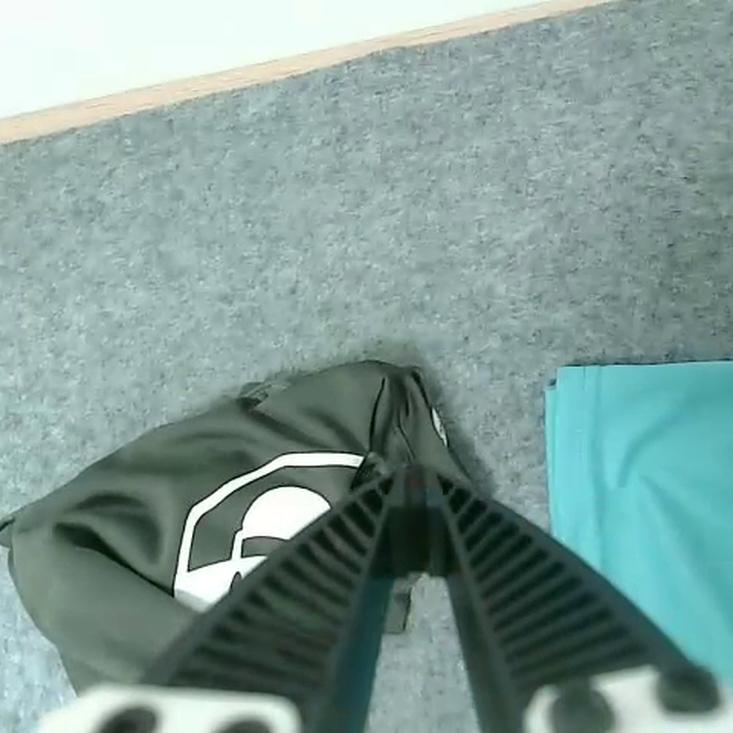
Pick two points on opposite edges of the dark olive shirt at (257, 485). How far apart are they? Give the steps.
Real size ≈ 18.0 cm
Endpoints: (34, 620), (424, 385)
Size in pixels = √((424 − 34)² + (620 − 385)²) = 455 px
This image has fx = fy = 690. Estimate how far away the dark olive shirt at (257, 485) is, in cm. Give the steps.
Depth = focal length × real size / size in pixels = 690 × 18.0 / 455 = 27.3 cm
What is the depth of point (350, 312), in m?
0.340
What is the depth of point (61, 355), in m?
0.366
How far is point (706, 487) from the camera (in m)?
0.291
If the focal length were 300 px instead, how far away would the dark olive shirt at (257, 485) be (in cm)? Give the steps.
Depth = focal length × real size / size in pixels = 300 × 18.0 / 455 = 11.9 cm
